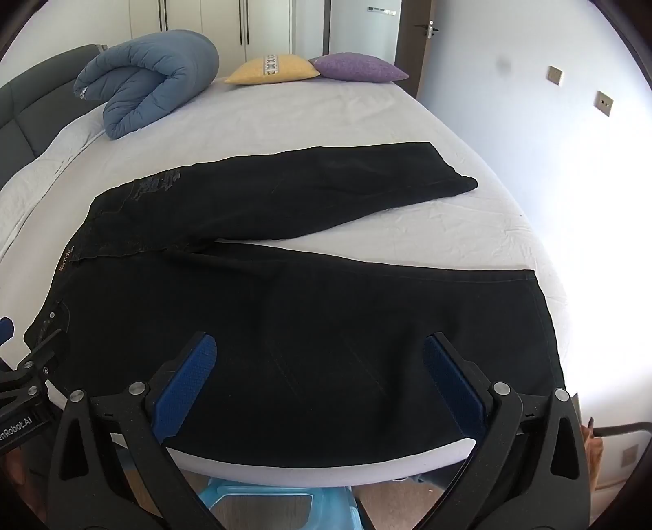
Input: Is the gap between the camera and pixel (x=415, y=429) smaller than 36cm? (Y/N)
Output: Y.
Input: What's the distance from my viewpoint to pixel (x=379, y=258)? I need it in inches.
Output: The depth is 12.0in.
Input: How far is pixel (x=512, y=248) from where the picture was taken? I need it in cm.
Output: Around 31.3cm.
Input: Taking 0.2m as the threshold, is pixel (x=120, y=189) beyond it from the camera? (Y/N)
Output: Y.
